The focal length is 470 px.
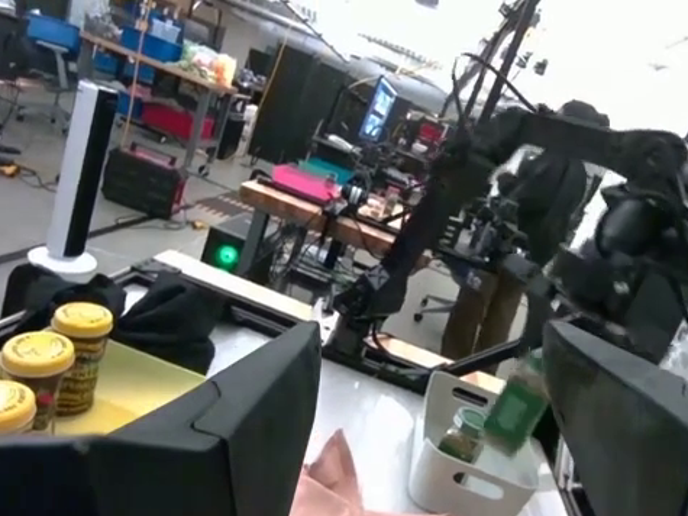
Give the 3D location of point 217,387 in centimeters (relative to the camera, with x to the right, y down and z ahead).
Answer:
(-1.9, 1.9, 7.2)

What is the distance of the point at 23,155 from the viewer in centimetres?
383.4

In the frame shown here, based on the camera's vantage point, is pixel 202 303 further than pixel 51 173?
No

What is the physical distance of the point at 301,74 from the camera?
15.879 ft

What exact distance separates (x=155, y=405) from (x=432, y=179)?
0.454m

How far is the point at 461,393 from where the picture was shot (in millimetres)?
698

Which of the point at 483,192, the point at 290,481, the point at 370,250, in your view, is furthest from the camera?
the point at 370,250

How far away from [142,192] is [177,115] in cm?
147.2

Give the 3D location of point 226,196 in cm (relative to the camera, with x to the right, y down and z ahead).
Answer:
(-113.2, -60.1, 474.0)

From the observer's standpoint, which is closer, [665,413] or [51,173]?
[665,413]

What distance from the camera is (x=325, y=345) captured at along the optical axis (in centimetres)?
80.5

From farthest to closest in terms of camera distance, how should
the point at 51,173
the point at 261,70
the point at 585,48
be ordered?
the point at 261,70 > the point at 585,48 > the point at 51,173

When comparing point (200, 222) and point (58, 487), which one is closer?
point (58, 487)

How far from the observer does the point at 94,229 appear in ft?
10.426

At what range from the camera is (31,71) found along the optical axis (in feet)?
14.438

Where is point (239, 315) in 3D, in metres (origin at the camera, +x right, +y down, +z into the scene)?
(-0.172, 0.096, 0.807)

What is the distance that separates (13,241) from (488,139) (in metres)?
2.886

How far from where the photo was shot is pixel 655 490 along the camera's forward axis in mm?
63

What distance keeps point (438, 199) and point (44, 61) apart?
4.985 m

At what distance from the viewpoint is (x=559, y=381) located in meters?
0.091

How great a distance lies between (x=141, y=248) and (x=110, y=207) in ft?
2.323

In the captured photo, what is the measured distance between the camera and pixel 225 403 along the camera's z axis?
67 mm

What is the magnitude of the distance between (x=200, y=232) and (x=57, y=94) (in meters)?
2.295
